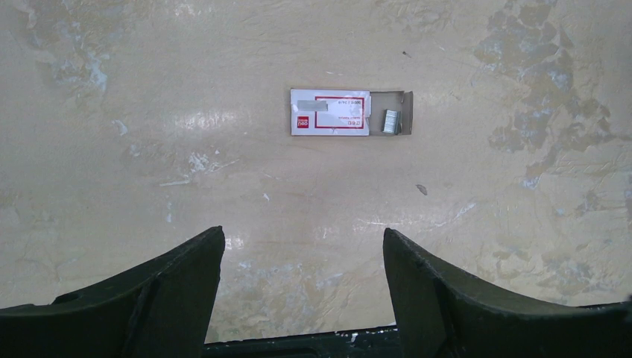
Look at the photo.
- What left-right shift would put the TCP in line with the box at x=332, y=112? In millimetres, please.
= 19 right
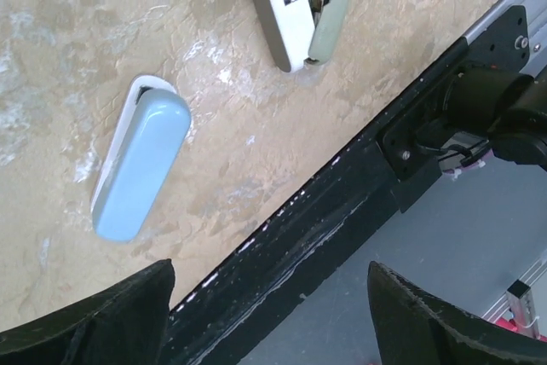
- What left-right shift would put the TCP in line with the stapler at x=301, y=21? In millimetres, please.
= 16 right
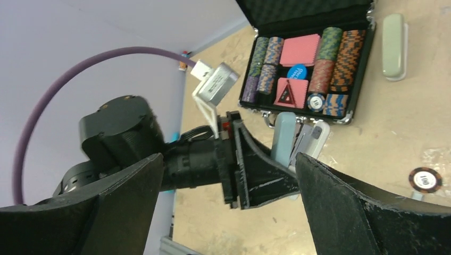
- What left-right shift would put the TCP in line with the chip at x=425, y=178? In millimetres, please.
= 306 right
